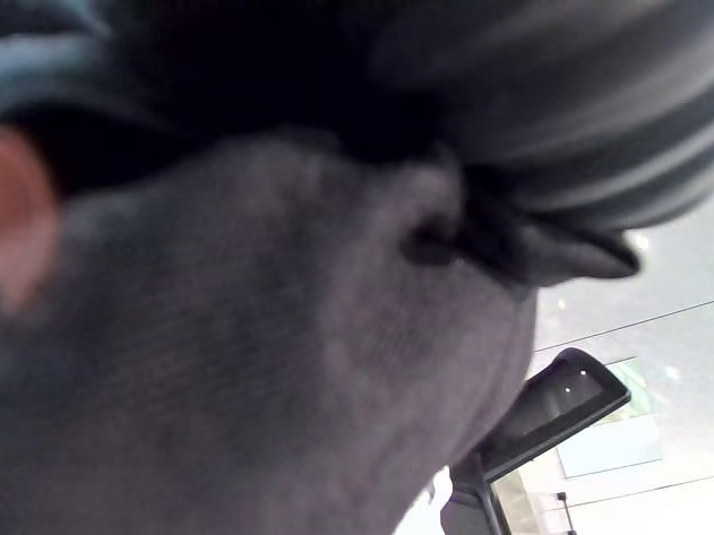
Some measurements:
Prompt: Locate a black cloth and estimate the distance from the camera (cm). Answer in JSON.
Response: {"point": [280, 369], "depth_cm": 5}

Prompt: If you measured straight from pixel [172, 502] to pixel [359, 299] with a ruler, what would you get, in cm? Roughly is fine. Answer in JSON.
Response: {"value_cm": 4}

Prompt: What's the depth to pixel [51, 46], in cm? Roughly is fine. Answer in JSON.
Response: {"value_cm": 6}

